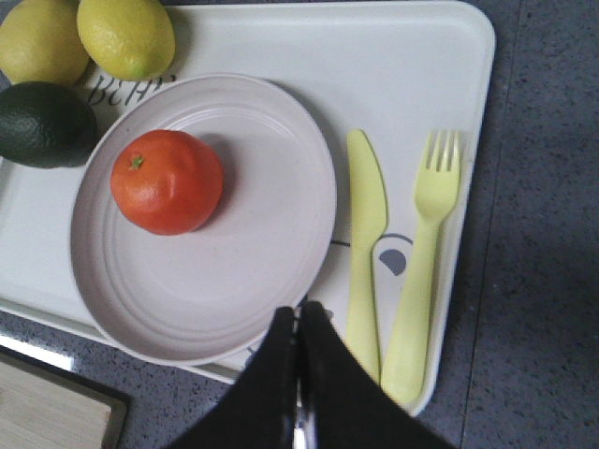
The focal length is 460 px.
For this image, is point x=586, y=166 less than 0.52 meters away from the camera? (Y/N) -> Y
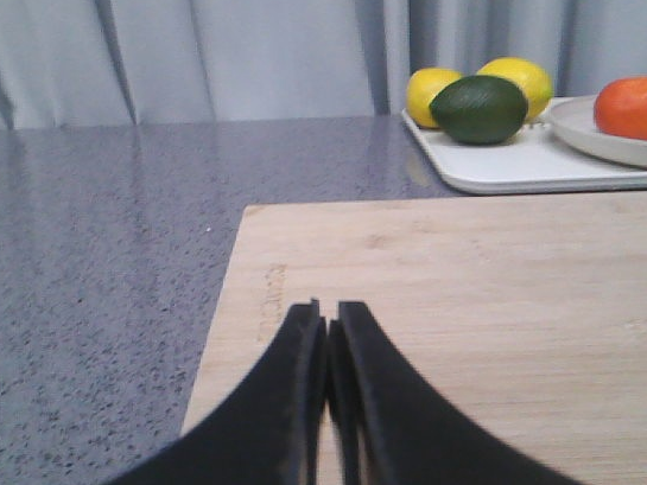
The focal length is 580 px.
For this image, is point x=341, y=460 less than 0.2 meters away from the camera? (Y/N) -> Y
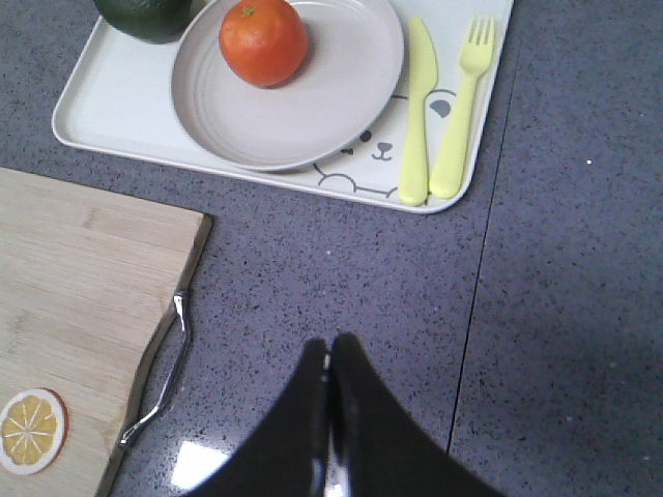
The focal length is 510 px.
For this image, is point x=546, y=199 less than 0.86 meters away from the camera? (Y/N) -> Y
